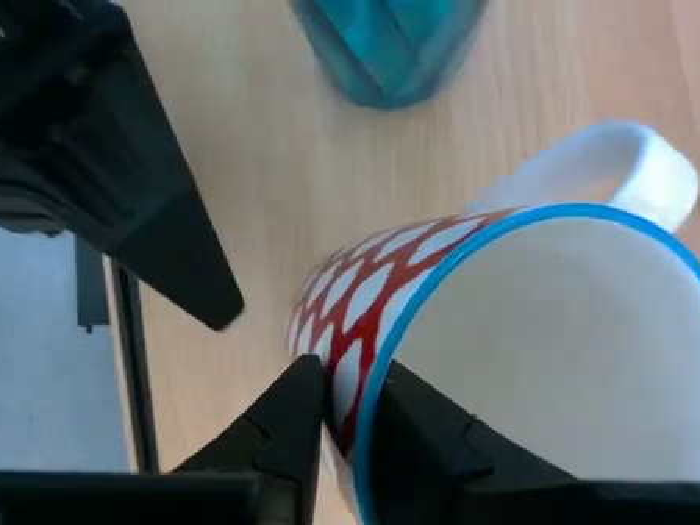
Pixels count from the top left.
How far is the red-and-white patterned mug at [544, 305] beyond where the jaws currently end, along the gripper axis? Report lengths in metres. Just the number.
0.007

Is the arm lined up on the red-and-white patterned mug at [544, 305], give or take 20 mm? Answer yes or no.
no

